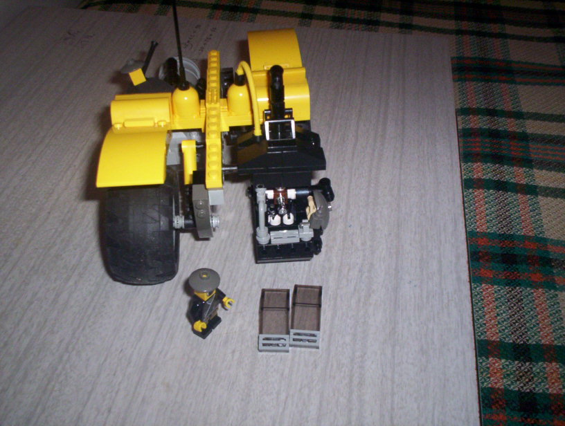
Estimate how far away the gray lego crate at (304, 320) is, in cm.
34.1
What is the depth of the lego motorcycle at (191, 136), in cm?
37.2
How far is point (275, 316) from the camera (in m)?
0.332
